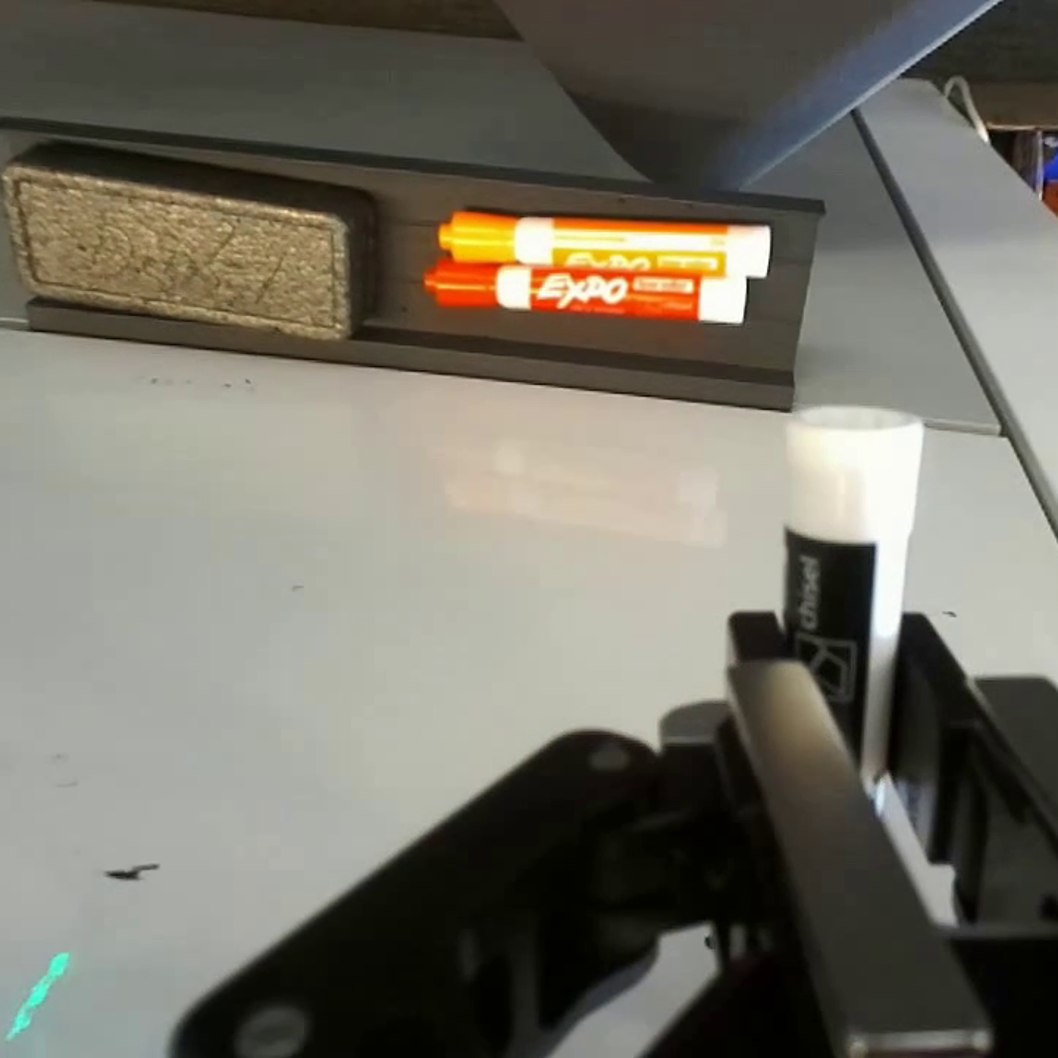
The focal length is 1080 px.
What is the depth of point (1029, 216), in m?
0.728
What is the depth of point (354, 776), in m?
0.243
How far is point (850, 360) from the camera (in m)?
0.484
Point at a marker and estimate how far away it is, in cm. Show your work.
Pixel: (851, 445)
Edges: (785, 592), (901, 594)
Size in the image = √((901 − 785)² + (594 − 592)²) = 116 px
Physical size ≈ 1.6 cm
Depth = focal length × physical size ÷ size in the image = 1080 × 1.6 ÷ 116 = 14.9 cm
